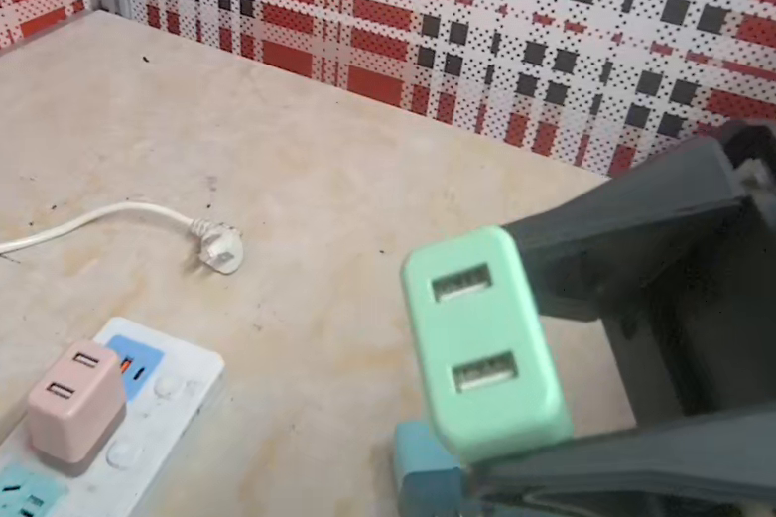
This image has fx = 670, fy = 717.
- Were this image turned on its side counterclockwise, would the mint-green USB plug near (x=495, y=402) be shown below or above the pink plug near (x=78, y=402)?
1. below
2. above
- 2
- To make the pink plug near (x=78, y=402) as far from the camera as the mint-green USB plug near (x=495, y=402), which way would the pink plug near (x=78, y=402) need to move, away from the camera or toward the camera?
1. toward the camera
2. away from the camera
- 1
- When swapping the mint-green USB plug near (x=495, y=402) and the pink plug near (x=78, y=402), which object travels toward the left of the frame: the mint-green USB plug near (x=495, y=402) or the pink plug near (x=78, y=402)?
1. the pink plug
2. the mint-green USB plug
- 2
